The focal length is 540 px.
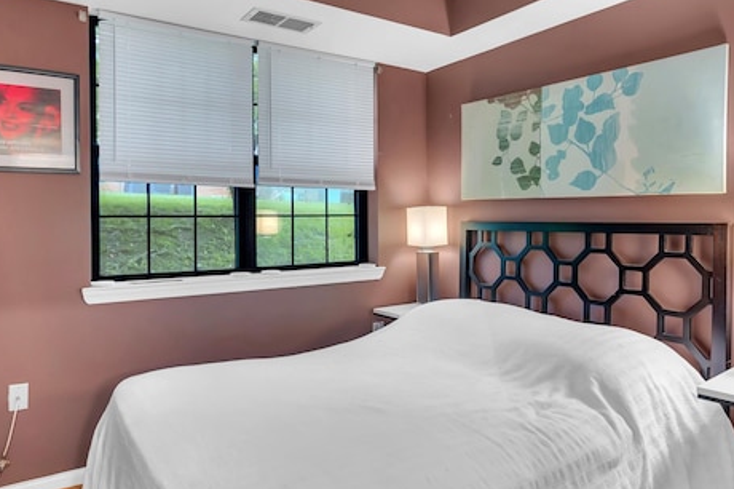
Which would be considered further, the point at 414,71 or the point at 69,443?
the point at 414,71

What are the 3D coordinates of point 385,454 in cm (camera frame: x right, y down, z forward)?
(5, 63, 164)

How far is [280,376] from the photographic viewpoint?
2.34 m

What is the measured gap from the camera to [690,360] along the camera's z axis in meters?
2.44

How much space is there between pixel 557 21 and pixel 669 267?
139cm

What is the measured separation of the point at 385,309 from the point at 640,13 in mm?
2172

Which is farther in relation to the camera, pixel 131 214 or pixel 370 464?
pixel 131 214

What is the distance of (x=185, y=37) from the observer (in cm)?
287

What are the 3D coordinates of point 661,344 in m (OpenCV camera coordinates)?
(1.23, 0.42, 2.30)

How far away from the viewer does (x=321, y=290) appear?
3417mm

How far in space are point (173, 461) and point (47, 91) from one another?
1901mm

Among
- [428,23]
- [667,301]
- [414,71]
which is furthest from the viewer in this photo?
[414,71]

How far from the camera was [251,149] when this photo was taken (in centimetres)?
312

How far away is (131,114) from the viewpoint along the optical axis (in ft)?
9.00

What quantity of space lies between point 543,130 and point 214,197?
190 centimetres

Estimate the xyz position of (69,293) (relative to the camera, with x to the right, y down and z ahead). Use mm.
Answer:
(-1458, 236, 2632)

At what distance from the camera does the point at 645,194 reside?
2532 millimetres

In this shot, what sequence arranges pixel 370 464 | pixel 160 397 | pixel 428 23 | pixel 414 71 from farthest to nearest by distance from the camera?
pixel 414 71 → pixel 428 23 → pixel 160 397 → pixel 370 464

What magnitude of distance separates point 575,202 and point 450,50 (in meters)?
1.24

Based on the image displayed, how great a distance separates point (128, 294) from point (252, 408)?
117 centimetres

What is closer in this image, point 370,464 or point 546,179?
point 370,464

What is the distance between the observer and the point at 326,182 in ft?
11.2

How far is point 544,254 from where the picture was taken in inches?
118
